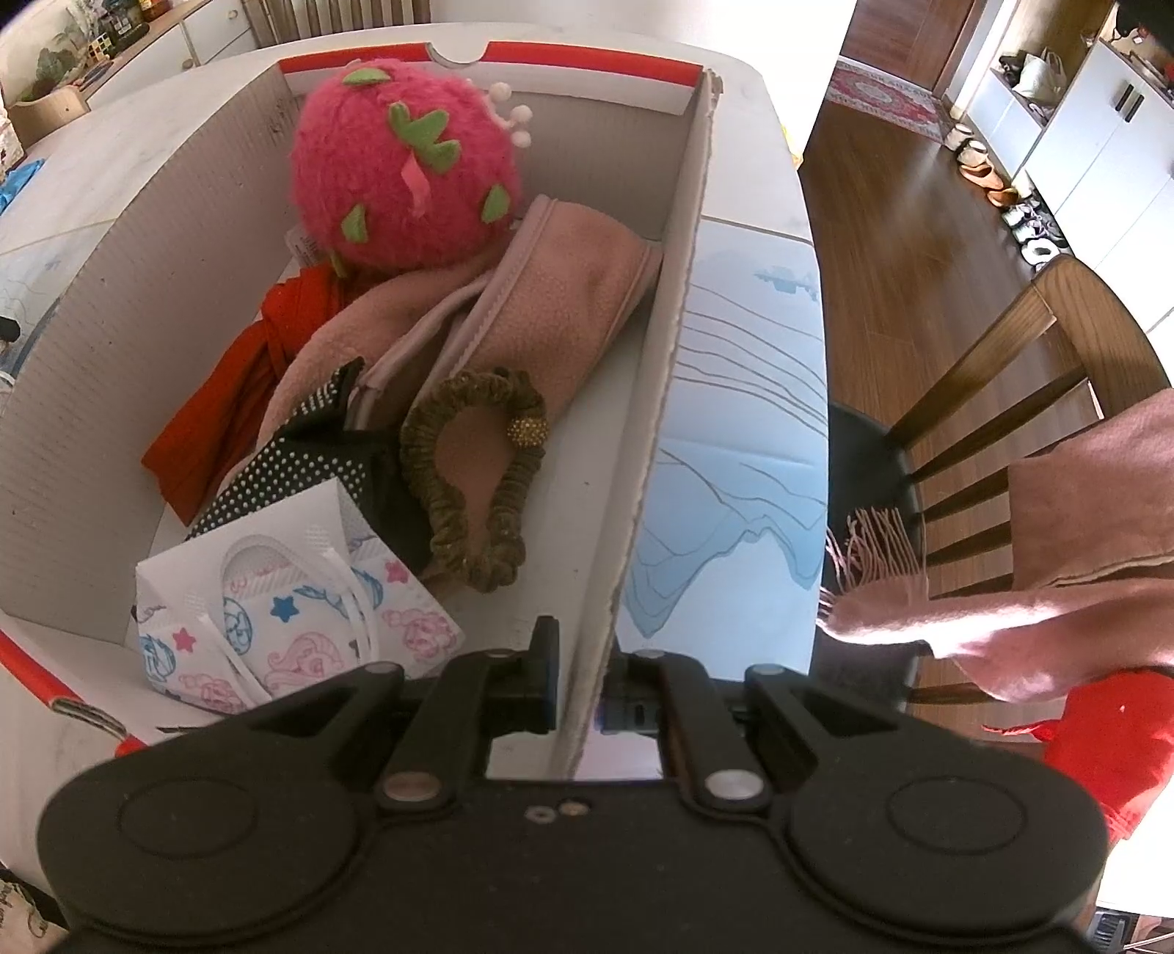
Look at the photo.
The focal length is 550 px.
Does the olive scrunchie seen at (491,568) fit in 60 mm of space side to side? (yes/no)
yes
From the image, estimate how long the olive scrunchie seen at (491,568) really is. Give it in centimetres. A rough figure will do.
approximately 6 cm
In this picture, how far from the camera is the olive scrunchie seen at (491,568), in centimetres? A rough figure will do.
approximately 18 cm
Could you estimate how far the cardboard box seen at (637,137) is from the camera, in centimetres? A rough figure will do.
approximately 19 cm
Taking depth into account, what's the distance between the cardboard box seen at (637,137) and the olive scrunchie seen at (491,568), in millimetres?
approximately 183 mm
